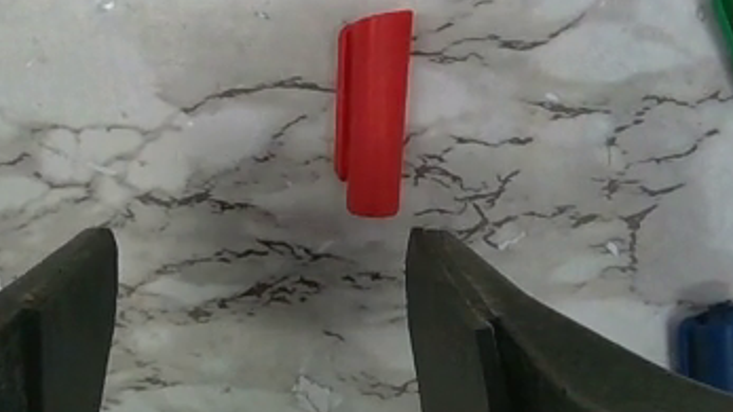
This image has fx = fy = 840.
### Robot gripper question: is the red cap at (x=372, y=113) more than 18 mm from the fingertips in a straight line? (yes/no)
yes

### Seen from the wrist camera, is moving the red cap at (x=372, y=113) toward the blue cap at (x=719, y=347) a move to the right or to the left?
right

### With the blue cap at (x=719, y=347) as the fixed target, is the red cap at (x=372, y=113) moved down or up in the image?
down

